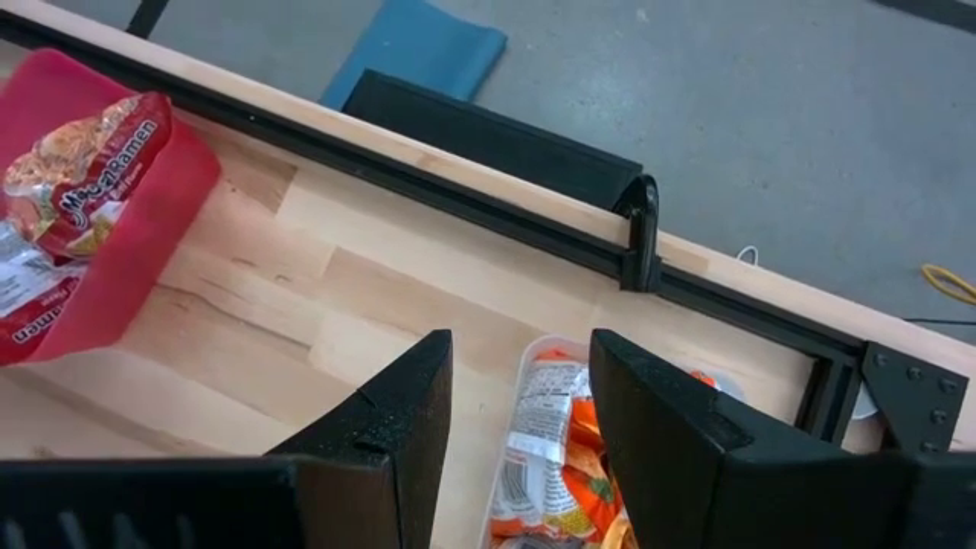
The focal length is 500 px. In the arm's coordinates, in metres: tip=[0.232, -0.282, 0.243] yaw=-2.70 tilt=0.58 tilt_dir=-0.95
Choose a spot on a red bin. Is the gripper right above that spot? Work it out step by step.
Red bin: at (145, 215)
Where the gripper would land: (541, 372)
Error right in the picture ≈ -0.268 m
Error up in the picture ≈ 0.106 m
Picture right, in the arm's axes = (cos(yaw), sin(yaw)) = (cos(-2.70), sin(-2.70)) = (-0.904, -0.427)
Picture up, in the arm's axes = (-sin(yaw), cos(yaw)) = (0.427, -0.904)
Move = error right × picture right + error up × picture up = -0.268 × (-0.904, -0.427) + 0.106 × (0.427, -0.904) = (0.288, 0.019) m
New position = tip + move = (0.232, -0.282) + (0.288, 0.019) = (0.520, -0.263) m
Distance to move = √(0.288² + 0.019²) = 0.289 m
Lined up (within 0.02 m)? 0.289 ≥ 0.02, so no
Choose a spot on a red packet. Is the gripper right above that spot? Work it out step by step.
Red packet: at (69, 153)
Where the gripper would land: (541, 372)
Error right in the picture ≈ -0.282 m
Error up in the picture ≈ 0.130 m
Picture right, in the arm's axes = (cos(yaw), sin(yaw)) = (cos(-2.70), sin(-2.70)) = (-0.904, -0.427)
Picture up, in the arm's axes = (-sin(yaw), cos(yaw)) = (0.427, -0.904)
Move = error right × picture right + error up × picture up = -0.282 × (-0.904, -0.427) + 0.130 × (0.427, -0.904) = (0.310, 0.003) m
New position = tip + move = (0.232, -0.282) + (0.310, 0.003) = (0.542, -0.279) m
Distance to move = √(0.310² + 0.003²) = 0.310 m
Lined up (within 0.02 m)? 0.310 ≥ 0.02, so no
